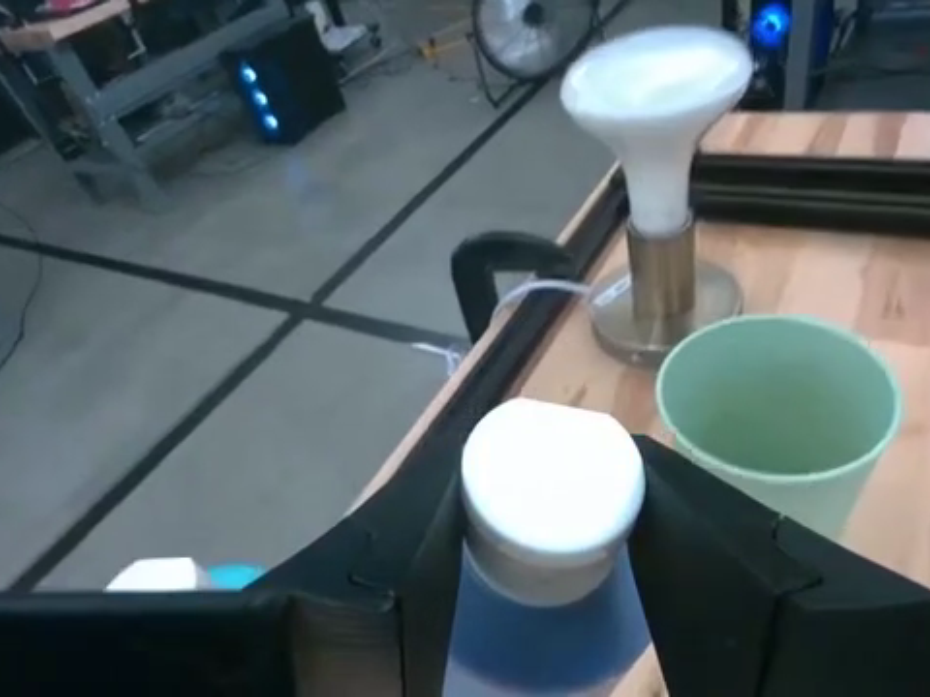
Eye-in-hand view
Pulling the green cup to centre it in the picture: is the leading edge its right or left side?

left

After trading the spots of the green cup and the white cap at (553, 473), which way would the white cap at (553, 473) have moved in the picture, left or right?

right

If a background remover erased everything farther away than the nearer of the white cap at (553, 473) and the green cup, would the white cap at (553, 473) survive?

yes

Advising a photographer using on-camera flash on two matching objects: which risks being overexposed, the green cup or the white cap at (553, 473)?

the white cap

